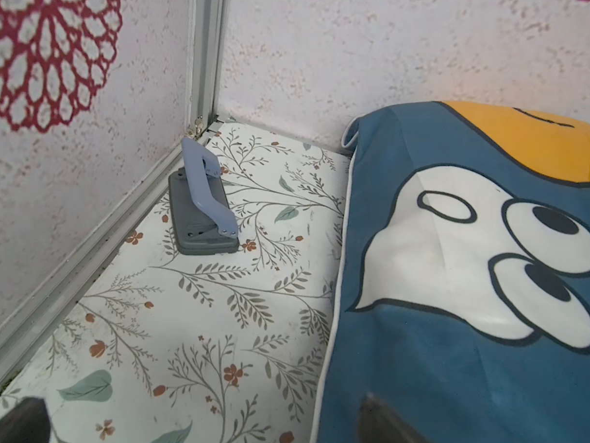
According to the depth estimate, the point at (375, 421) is 4 inches from the camera.
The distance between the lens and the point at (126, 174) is 14 inches.
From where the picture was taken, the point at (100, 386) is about 7 inches away.
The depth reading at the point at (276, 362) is 9 inches.
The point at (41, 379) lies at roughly 7 inches from the camera.
